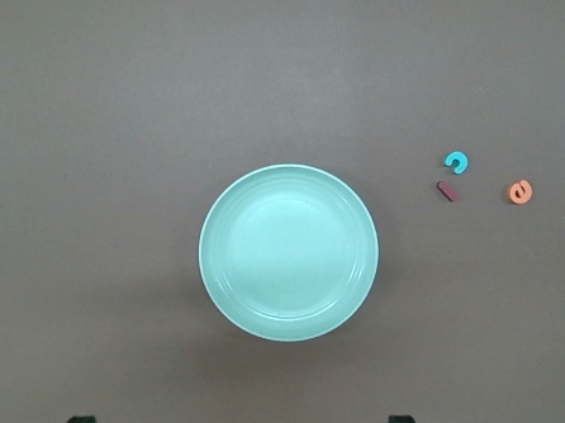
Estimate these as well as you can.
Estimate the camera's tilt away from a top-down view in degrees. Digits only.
5
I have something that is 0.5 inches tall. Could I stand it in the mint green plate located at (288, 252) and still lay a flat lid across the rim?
yes
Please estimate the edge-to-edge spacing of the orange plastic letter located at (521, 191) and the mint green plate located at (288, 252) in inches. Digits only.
6.3
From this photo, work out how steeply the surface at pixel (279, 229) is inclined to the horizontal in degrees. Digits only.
1
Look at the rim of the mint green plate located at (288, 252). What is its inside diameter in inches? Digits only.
7.3
